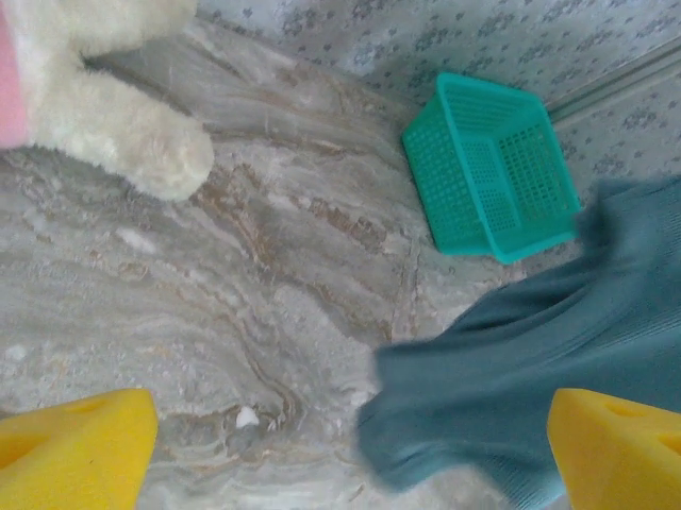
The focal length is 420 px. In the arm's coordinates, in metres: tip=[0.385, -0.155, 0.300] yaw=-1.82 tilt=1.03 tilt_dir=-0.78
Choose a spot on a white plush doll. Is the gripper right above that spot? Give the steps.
White plush doll: at (75, 111)
Where the gripper would land: (99, 419)
Error right in the picture: about -0.066 m
Error up in the picture: about 0.191 m
Picture right, in the arm's axes = (cos(yaw), sin(yaw)) = (cos(-1.82), sin(-1.82)) = (-0.247, -0.969)
Picture up, in the arm's axes = (-sin(yaw), cos(yaw)) = (0.969, -0.247)
Move = error right * picture right + error up * picture up = -0.066 * (-0.247, -0.969) + 0.191 * (0.969, -0.247) = (0.201, 0.017) m
New position = tip + move = (0.385, -0.155) + (0.201, 0.017) = (0.586, -0.138) m
Length of the move = sqrt(0.201^2 + 0.017^2) = 0.202 m
Lined up (within 0.02 m)? 0.202 >= 0.02, so no
